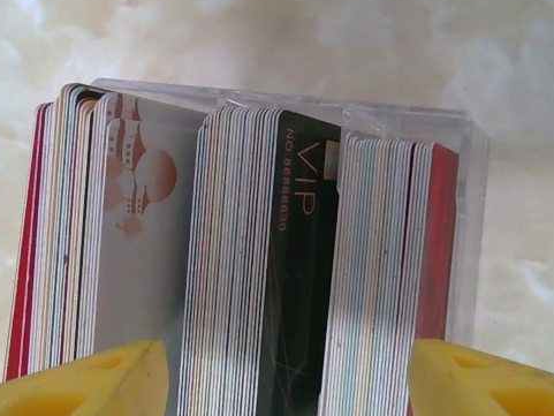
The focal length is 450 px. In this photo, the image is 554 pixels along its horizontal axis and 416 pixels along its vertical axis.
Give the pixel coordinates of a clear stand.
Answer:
(472, 174)

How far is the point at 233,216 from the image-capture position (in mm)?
105

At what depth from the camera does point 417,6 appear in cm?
16.4

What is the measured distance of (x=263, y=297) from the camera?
103mm

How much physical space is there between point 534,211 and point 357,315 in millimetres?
94

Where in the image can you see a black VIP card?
[303, 255]

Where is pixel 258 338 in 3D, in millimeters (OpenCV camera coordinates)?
(-4, 29, 103)

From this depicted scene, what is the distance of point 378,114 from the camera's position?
16.7 cm

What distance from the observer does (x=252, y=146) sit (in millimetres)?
104

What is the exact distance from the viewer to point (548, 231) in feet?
0.53

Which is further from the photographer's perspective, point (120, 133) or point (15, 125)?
point (15, 125)

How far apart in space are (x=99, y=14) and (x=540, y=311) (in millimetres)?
206

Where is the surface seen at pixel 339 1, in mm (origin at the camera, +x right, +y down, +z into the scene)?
(24, -78, 168)

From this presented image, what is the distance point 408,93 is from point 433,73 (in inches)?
0.47

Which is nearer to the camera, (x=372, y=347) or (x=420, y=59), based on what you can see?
(x=372, y=347)

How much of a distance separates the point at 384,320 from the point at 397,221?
0.02 m

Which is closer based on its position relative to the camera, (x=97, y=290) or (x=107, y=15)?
(x=97, y=290)

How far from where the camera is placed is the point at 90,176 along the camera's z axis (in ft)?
0.32

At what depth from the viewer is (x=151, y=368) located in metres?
0.09
